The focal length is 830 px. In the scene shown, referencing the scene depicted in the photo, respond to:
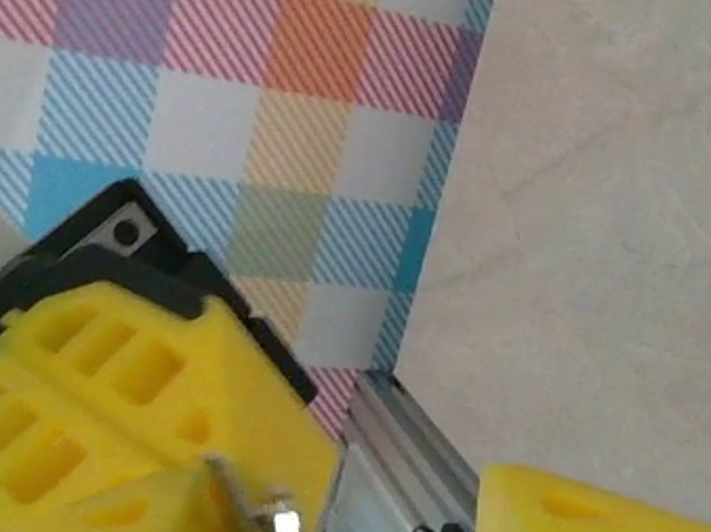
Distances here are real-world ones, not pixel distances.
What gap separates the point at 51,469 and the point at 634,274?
1.472 ft

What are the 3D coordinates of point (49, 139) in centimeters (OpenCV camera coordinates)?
(-24.8, -10.2, 65.4)

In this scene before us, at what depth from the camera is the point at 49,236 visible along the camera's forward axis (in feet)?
0.574

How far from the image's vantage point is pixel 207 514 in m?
0.092

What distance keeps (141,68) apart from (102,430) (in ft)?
1.946

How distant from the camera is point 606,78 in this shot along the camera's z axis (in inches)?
21.38

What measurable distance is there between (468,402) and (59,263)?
0.544m

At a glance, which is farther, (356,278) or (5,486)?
(356,278)

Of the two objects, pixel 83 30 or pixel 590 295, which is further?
pixel 83 30

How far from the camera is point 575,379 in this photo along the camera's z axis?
1.805 ft

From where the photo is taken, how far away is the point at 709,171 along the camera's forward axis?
1.515ft

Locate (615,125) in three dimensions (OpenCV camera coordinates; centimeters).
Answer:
(16.8, -9.2, 53.4)

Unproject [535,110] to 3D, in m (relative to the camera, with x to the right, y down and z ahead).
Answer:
(0.134, -0.117, 0.614)

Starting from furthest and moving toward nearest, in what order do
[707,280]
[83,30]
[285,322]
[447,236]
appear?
1. [285,322]
2. [447,236]
3. [83,30]
4. [707,280]

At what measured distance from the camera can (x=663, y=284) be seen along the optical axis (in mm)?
487

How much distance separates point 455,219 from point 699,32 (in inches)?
10.76

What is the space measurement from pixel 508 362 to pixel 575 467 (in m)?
0.099

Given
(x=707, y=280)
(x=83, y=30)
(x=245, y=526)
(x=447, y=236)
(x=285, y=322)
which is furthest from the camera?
(x=285, y=322)

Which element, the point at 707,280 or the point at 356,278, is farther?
the point at 356,278

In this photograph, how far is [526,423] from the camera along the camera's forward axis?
59.3 centimetres

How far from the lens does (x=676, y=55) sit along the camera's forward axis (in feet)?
1.608

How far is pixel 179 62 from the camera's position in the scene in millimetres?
669

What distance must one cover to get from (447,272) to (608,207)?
20.0cm
